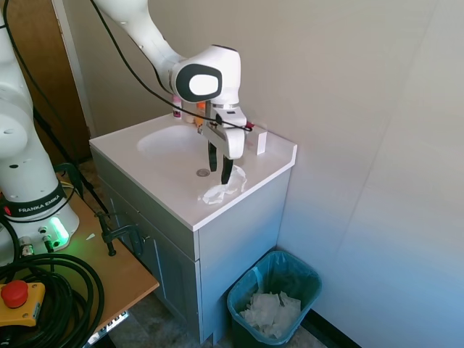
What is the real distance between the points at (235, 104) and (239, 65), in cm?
9.1
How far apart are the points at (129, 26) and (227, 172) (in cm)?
40.6
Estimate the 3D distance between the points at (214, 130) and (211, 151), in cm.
7.9
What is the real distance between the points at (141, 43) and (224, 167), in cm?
35.7
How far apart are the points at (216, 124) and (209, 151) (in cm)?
12.3
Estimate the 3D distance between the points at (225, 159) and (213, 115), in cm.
11.8
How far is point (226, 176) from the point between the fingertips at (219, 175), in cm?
5.5
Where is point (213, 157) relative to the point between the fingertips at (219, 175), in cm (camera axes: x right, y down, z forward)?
-1.8, -5.4, 1.3
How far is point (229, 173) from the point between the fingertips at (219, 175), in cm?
6.0
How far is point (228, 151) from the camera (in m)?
0.71
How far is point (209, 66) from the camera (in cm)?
64.1
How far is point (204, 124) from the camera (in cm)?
83.2
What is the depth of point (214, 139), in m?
0.78
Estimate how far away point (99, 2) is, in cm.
51.9
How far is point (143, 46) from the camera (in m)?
0.66
